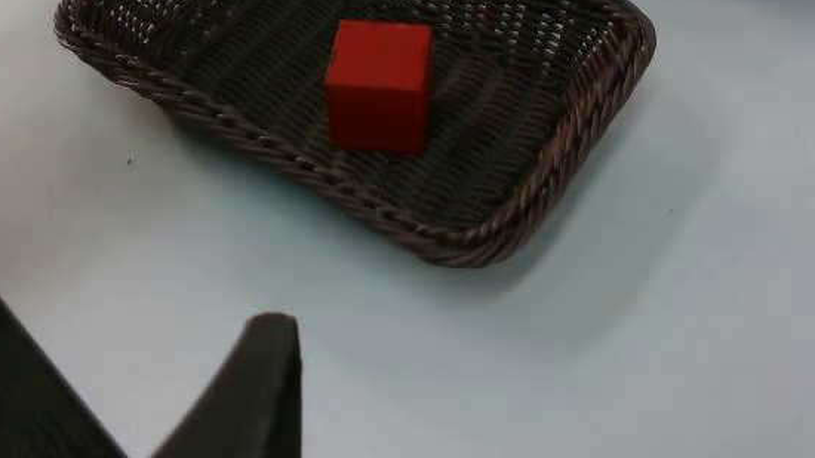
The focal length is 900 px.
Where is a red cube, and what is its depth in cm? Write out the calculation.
Location: (378, 71)
Opposite edges: (373, 149), (382, 22)
Apparent size = √((382 − 373)² + (149 − 22)²) = 127 px
True size ≈ 6.8 cm
Depth = focal length × true size ÷ apparent size = 900 × 6.8 ÷ 127 = 48.2 cm
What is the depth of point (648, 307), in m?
0.429
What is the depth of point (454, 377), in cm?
41.0
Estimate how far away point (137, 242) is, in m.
0.467
